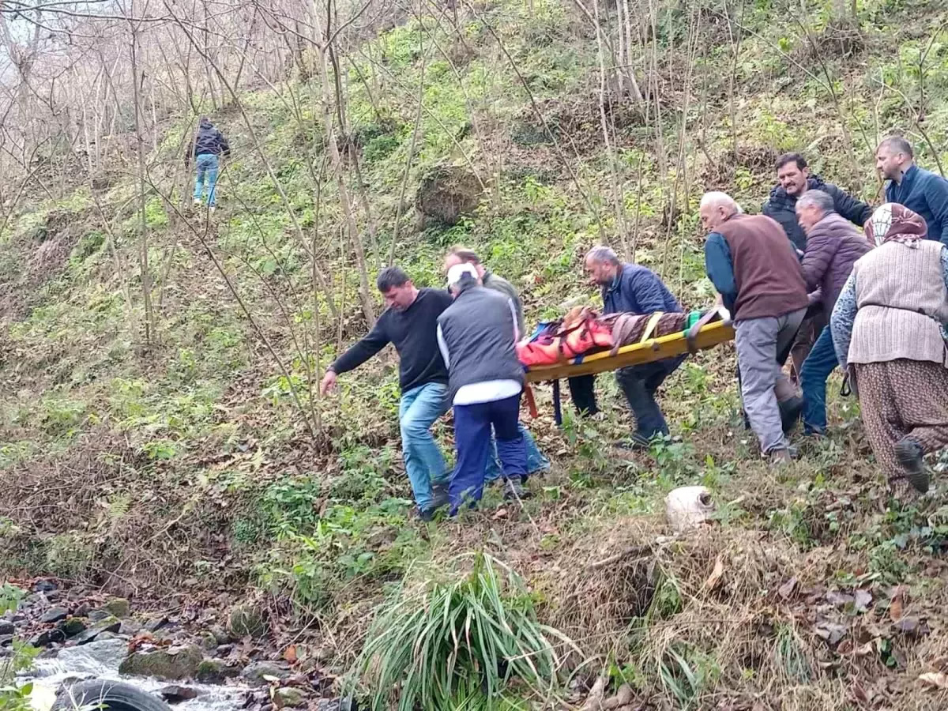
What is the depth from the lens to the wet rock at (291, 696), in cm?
560.5
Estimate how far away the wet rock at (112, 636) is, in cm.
699.6
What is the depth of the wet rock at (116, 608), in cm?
755.1
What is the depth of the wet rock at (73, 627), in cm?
717.6
